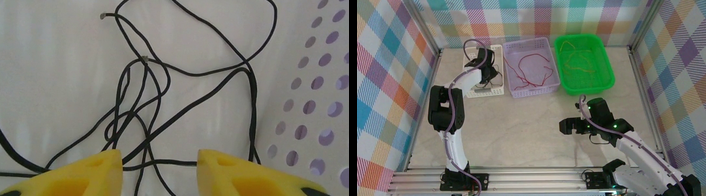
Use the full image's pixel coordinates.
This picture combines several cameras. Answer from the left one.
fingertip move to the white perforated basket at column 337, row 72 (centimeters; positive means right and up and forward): (9.5, 1.1, 5.1)
